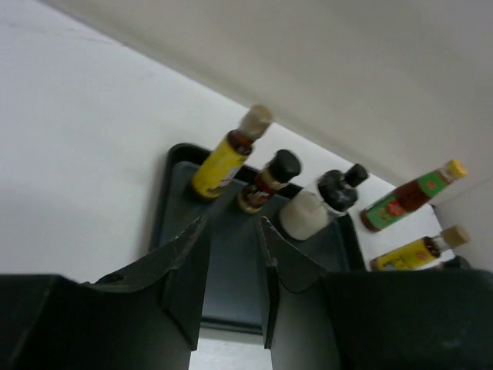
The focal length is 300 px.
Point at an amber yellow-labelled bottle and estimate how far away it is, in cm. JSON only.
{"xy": [414, 254], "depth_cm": 46.8}
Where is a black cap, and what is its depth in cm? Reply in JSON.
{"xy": [285, 166], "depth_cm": 36.9}
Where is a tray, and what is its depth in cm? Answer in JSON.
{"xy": [232, 301], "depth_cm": 34.7}
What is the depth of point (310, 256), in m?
0.458
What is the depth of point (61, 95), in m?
0.382
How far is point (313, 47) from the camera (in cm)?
53.5
